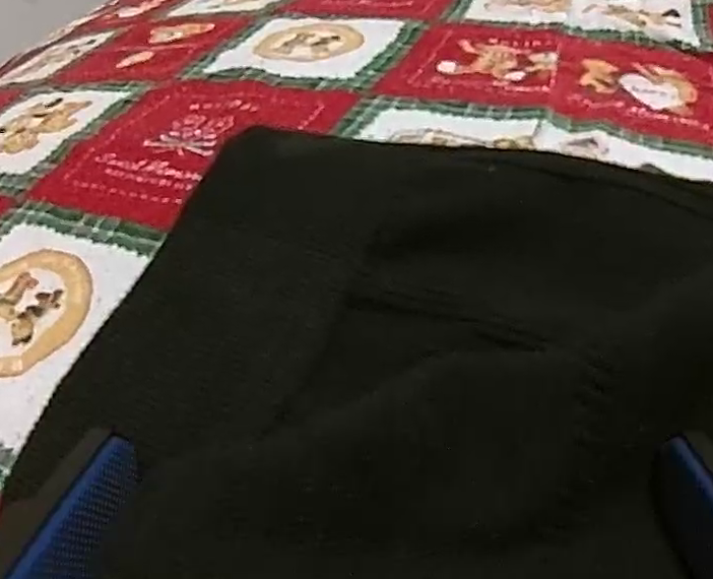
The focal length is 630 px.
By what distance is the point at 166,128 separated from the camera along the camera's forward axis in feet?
0.789

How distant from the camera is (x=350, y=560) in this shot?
0.335 ft

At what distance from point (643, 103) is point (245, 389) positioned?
18.8 cm

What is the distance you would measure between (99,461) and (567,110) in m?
0.199

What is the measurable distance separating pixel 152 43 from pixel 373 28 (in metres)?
0.132

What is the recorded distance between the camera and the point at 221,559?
103 mm

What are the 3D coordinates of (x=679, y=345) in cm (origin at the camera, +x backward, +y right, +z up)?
(-11.4, 6.5, -1.2)

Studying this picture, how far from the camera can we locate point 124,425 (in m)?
0.127

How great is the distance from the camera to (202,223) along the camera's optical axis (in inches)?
6.60

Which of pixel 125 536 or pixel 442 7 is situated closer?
pixel 125 536

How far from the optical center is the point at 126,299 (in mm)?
154

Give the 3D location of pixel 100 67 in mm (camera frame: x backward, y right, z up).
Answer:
(-312, -145, 122)

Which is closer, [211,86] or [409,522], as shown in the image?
[409,522]

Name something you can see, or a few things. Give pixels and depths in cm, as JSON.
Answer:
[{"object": "red patchwork quilt", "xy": [513, 54], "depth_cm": 26.3}, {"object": "black knit pants", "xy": [614, 409], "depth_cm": 11.0}]

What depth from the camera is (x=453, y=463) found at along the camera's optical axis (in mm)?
109

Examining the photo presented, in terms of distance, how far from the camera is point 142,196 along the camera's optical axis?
0.204m

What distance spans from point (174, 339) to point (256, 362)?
0.022m

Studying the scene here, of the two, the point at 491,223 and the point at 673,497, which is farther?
the point at 491,223
